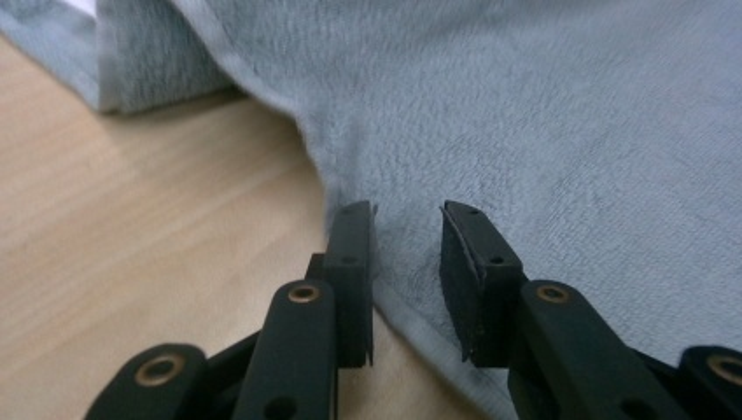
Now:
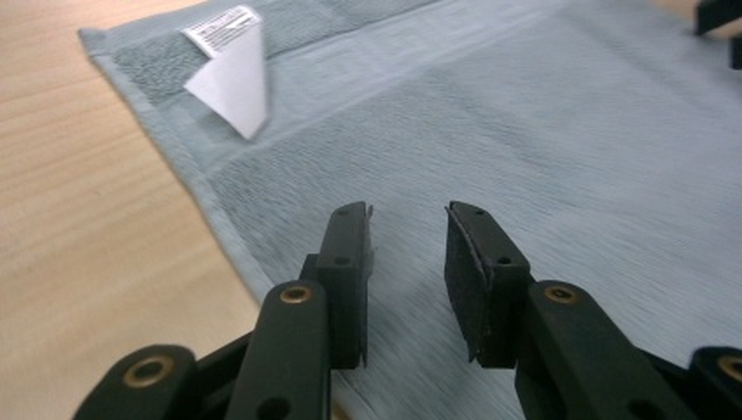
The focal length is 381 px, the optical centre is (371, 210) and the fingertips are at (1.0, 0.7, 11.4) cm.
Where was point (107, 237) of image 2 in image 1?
[101, 209]
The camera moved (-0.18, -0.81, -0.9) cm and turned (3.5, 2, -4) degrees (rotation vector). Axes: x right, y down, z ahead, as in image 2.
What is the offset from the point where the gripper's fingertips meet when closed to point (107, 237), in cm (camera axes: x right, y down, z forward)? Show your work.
Match in image 1: (101, 209)
Lens distortion: small
Without the rotation = (101, 209) rotated by (-3.5, -2, 4) degrees = (80, 213)
Parallax in x = 80 - 107 = -27 px
Pixels from centre = 80 - 371 = -291 px
Depth = (focal length * move right - pixels from centre * move ahead) / parallax = (381 * (-0.18) - (-291) * (-0.9)) / (-27) = (-68.58 - 261.9) / (-27) = -330.48 / (-27) = 12.2 cm
Right of the camera = (x - centre x) * depth / focal length = (107 - 371) * 12.2 / 381 = -8.5 cm
Down from the camera = (y - centre y) * depth / focal length = (237 - 210) * 12.2 / 381 = 0.9 cm
Offset = (right, down, depth) - fingertips = (-8.5, 0.9, 12.2) - (1.0, 0.7, 11.4) = (-9.5, 0.2, 0.8) cm
Is that point where the fingertips would close? no
